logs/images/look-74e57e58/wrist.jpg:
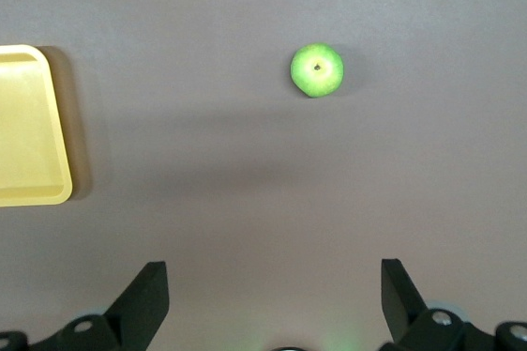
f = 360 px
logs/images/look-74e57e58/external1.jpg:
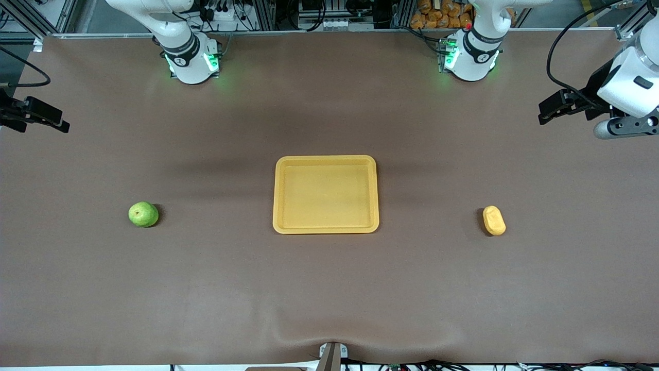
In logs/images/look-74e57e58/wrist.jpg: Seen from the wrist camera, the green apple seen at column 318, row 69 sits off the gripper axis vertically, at 11cm up.
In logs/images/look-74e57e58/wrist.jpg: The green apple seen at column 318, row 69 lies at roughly 52cm from the camera.
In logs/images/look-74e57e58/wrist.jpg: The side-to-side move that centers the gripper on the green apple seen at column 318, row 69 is 4cm to the right.
